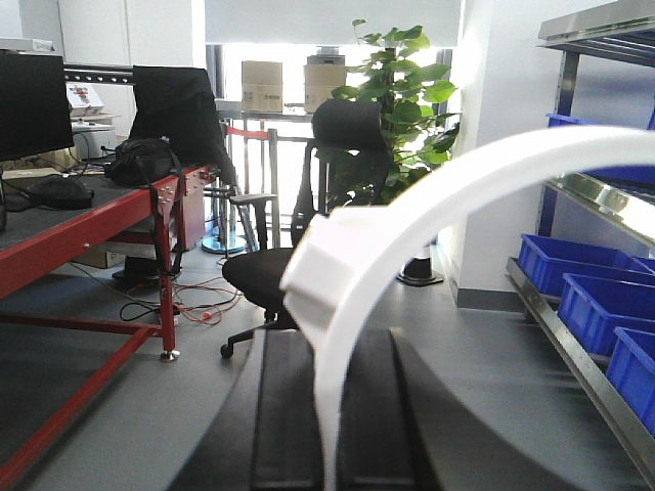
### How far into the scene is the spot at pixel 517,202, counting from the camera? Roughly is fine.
About 236cm.

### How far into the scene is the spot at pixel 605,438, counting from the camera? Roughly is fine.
About 173cm.

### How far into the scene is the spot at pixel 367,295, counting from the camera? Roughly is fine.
About 8cm.

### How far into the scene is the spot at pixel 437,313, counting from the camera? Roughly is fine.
About 258cm.

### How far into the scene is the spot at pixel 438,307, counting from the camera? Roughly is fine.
About 264cm.

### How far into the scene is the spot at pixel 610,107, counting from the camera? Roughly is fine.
About 222cm.

